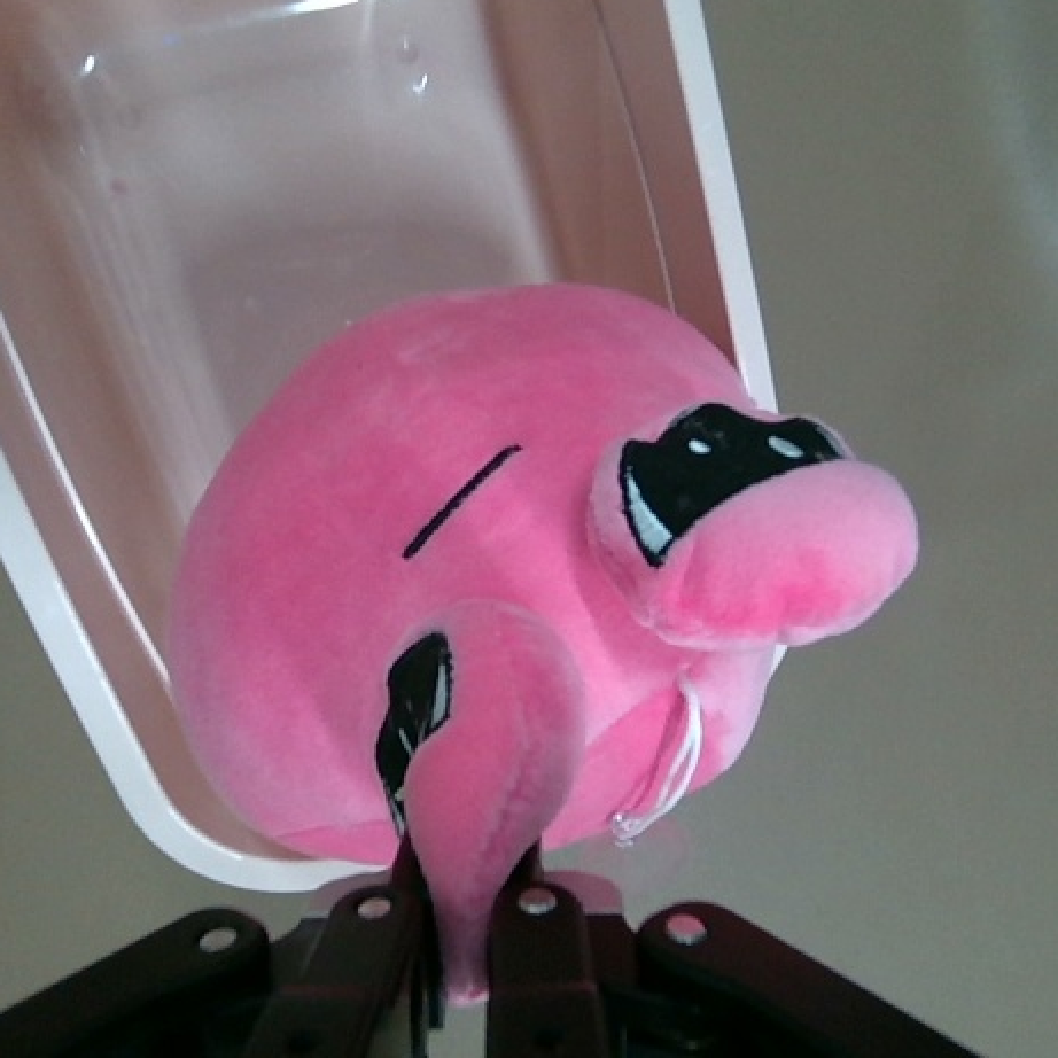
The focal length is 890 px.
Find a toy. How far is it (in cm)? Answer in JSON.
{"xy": [508, 558], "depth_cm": 18.7}
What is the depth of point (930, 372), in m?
0.471
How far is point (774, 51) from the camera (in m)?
0.407
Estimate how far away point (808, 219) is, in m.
0.431
